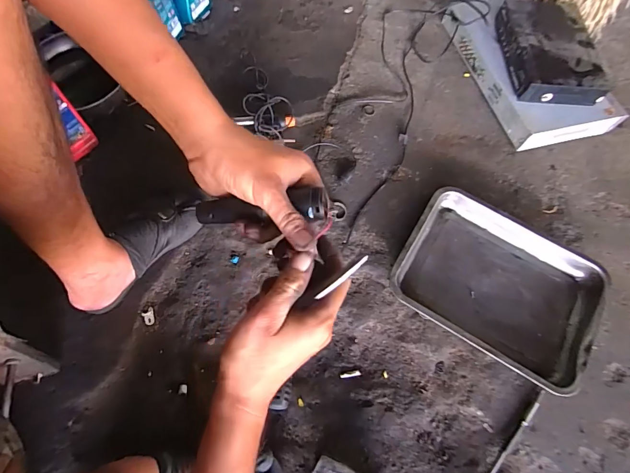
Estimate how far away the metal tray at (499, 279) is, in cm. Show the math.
Edges: (407, 241), (594, 341)
Actual size ≈ 39.4 cm
Size in the image = sqrt((594 - 407)^2 + (341 - 241)^2) = 212 px
Focal length ≈ 360 px
Depth = focal length * actual size / size in the image = 360 * 39.4 / 212 = 66.9 cm
